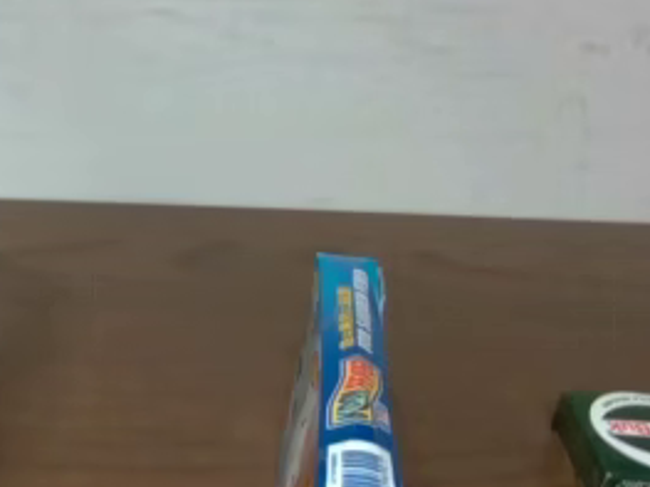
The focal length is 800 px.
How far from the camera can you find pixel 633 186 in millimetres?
652

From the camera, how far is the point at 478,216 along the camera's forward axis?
648 millimetres

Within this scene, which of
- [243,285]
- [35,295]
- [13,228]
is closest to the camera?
[35,295]

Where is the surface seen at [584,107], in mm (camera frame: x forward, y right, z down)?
(619, 180, -95)

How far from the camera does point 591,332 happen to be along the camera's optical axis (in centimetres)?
51.0

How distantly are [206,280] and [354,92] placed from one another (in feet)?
0.580

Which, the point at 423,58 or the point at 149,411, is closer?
the point at 149,411

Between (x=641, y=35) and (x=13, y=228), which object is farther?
(x=641, y=35)

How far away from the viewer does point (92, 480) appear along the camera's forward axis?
337 millimetres

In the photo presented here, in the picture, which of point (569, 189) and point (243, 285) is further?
point (569, 189)

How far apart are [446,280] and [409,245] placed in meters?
0.052

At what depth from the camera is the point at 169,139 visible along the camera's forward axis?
0.585 m

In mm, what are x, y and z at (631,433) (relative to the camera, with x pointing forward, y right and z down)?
(374, 133, 85)

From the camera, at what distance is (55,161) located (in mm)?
580

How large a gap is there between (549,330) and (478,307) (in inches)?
1.72

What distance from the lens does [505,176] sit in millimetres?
634

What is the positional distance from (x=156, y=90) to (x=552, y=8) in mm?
272

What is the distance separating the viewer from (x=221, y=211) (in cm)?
61.6

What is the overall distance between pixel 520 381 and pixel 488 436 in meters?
0.057

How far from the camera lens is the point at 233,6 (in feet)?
1.809

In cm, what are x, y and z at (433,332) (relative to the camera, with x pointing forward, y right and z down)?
(48.8, 6.2, 5.3)

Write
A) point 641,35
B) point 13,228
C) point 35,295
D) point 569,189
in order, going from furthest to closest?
point 569,189, point 641,35, point 13,228, point 35,295

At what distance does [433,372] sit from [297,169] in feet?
0.710
